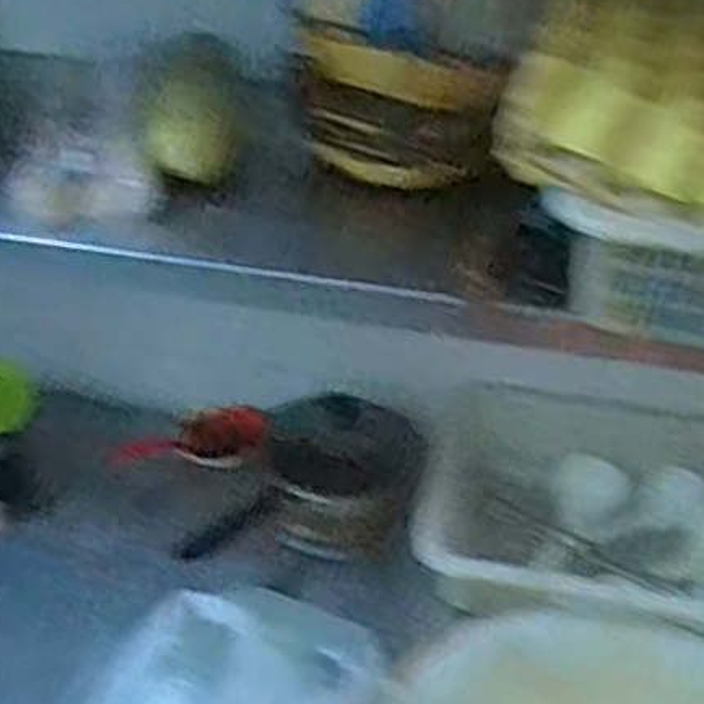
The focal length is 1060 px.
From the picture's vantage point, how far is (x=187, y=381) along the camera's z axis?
121.0 centimetres

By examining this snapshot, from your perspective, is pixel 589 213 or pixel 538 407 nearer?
pixel 589 213

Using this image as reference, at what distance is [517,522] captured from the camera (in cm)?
106.6

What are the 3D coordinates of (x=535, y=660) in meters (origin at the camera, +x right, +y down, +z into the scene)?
(0.164, 0.275, 0.926)

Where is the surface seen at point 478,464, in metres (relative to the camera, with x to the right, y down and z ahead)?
(0.134, 0.119, 1.121)

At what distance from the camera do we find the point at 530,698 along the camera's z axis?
89.3 centimetres

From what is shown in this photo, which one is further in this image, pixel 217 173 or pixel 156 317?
pixel 156 317

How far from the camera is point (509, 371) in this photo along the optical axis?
1.176 m

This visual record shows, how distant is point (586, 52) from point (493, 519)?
51.2cm

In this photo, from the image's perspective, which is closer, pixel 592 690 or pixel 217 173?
pixel 217 173

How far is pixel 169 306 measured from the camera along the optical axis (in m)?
1.191

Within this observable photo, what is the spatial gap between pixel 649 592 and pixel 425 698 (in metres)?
0.266

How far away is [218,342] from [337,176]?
1.310ft

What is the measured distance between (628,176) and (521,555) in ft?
1.614

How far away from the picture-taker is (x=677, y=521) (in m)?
1.075

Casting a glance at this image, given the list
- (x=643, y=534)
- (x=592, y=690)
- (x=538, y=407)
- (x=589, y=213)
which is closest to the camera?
(x=589, y=213)

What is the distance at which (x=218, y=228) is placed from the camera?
828 mm

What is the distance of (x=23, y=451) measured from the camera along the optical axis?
1.095 meters

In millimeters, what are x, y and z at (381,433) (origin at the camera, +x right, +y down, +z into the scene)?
(29, 83, 1072)

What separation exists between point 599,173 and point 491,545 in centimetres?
48.7

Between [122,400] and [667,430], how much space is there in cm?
61.0

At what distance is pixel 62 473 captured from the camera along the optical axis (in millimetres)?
1101

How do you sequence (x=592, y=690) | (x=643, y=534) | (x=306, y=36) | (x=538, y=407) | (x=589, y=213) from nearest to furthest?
(x=589, y=213) < (x=306, y=36) < (x=592, y=690) < (x=643, y=534) < (x=538, y=407)
